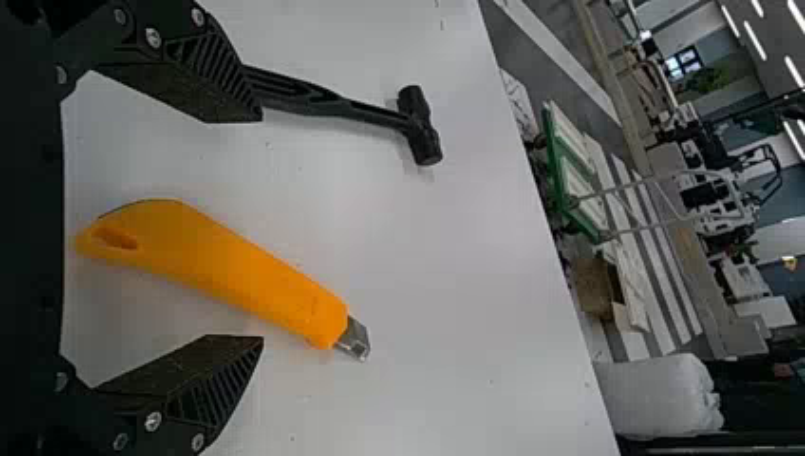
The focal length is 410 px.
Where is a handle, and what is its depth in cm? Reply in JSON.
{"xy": [154, 236], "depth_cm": 16.3}
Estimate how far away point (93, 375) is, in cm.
15.2
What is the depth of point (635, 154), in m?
6.14
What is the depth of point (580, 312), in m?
2.53
